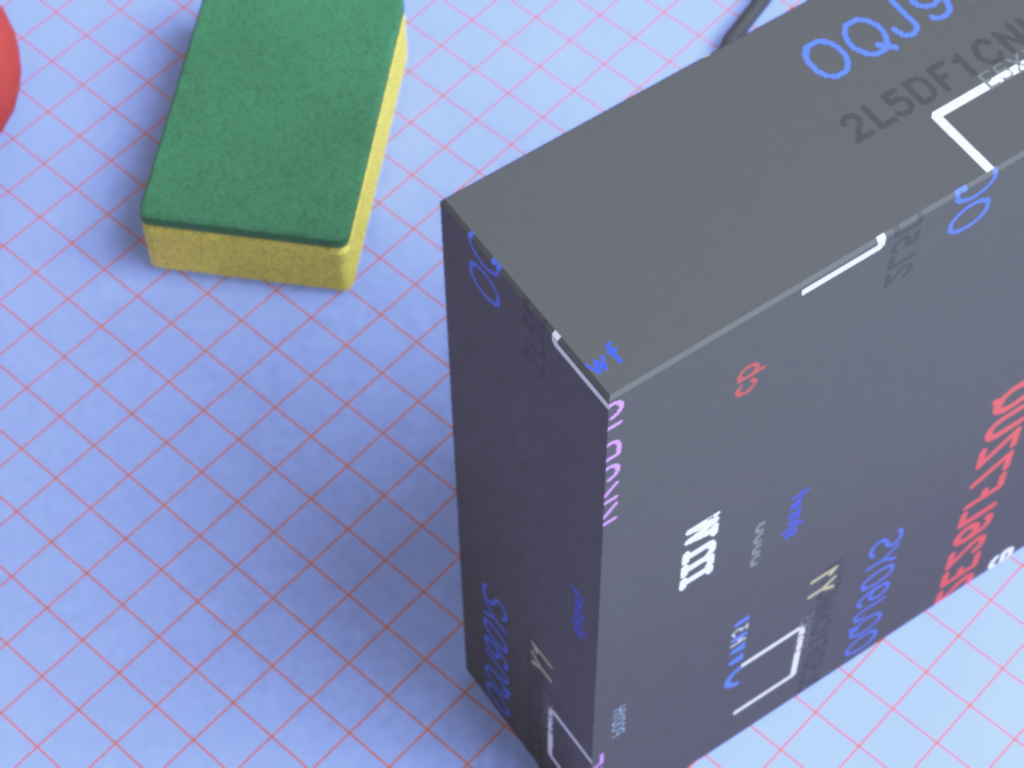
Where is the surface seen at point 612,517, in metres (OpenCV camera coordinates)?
(0.021, 0.028, 0.497)

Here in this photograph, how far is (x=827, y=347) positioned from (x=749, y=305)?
3.8 centimetres

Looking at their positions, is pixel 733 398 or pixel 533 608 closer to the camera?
pixel 733 398

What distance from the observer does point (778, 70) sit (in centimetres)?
50.0

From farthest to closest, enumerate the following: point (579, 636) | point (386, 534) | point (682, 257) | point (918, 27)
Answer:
point (386, 534) > point (579, 636) > point (918, 27) > point (682, 257)

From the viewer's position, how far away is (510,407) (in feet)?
1.68

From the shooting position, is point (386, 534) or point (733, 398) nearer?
point (733, 398)

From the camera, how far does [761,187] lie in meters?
0.48

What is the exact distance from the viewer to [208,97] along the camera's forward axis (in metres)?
0.74

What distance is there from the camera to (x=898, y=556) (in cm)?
62.4

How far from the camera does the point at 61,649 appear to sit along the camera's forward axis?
26.33 inches

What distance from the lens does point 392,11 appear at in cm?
75.8

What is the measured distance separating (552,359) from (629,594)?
82 millimetres

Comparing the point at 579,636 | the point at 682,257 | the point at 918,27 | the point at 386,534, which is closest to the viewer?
the point at 682,257

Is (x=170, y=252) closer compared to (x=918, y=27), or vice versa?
(x=918, y=27)

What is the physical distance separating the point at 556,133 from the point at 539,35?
0.137ft

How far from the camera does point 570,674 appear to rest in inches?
22.65

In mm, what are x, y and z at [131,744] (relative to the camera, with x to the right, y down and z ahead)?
(-104, 99, 653)

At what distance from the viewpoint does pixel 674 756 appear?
2.079 ft

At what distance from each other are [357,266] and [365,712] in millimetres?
150

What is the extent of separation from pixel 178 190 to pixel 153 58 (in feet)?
0.28

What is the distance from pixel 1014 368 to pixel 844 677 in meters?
0.13

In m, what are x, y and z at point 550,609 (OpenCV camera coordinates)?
(0.009, 0.053, 0.562)
